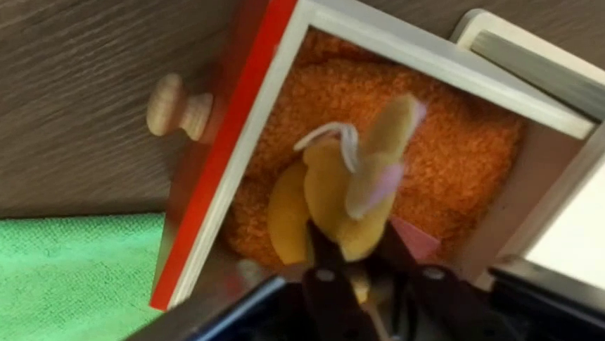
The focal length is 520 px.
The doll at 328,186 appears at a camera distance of 16.6cm.
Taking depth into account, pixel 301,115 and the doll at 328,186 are 4.6cm apart.
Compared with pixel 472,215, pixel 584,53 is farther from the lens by 4.8cm.
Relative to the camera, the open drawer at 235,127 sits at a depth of 16.2cm.
